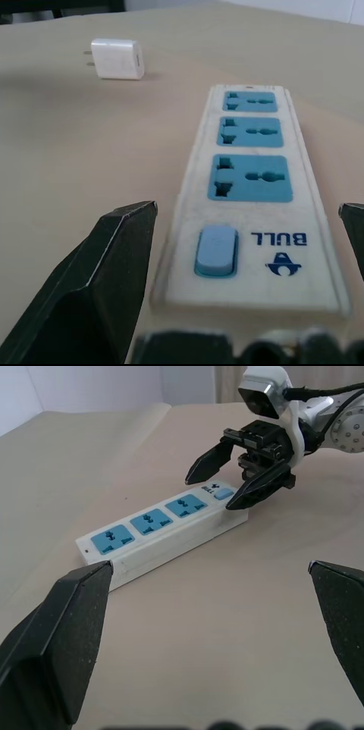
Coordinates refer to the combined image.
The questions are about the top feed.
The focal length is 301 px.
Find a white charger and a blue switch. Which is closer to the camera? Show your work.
White charger: pixel (117, 57), depth ≈ 29.4 cm
Blue switch: pixel (216, 250), depth ≈ 8.5 cm
Depths: 8.5 < 29.4
Answer: blue switch
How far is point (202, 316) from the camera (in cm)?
7.6
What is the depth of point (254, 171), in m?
0.127
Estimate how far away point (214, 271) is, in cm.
8.1
